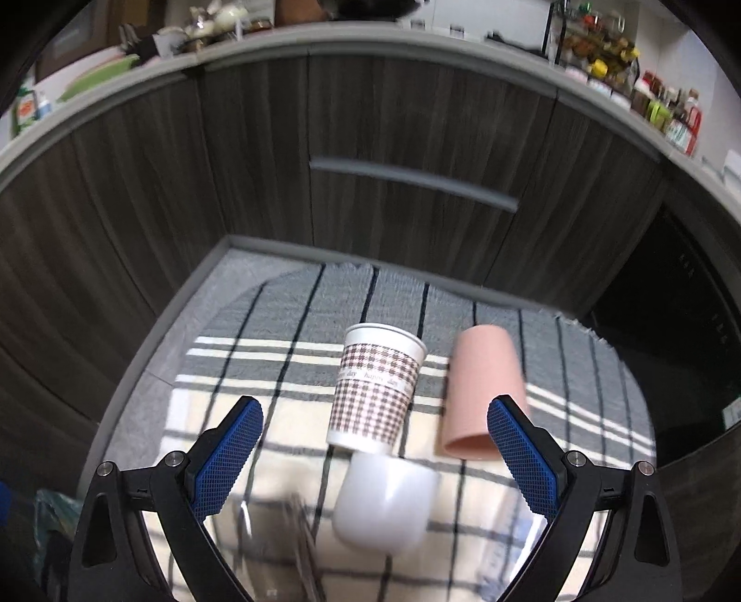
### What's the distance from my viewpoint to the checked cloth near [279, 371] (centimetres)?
The camera is 26.1cm from the checked cloth near [279, 371].

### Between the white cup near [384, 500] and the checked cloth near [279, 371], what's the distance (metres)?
Approximately 0.161m.

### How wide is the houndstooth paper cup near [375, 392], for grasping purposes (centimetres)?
It measures about 5.9cm.

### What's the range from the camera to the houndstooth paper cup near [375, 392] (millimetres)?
The camera is 197mm from the houndstooth paper cup near [375, 392].

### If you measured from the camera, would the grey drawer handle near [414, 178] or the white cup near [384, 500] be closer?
The white cup is closer to the camera.

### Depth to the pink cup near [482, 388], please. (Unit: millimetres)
The camera is 196mm from the pink cup near [482, 388].

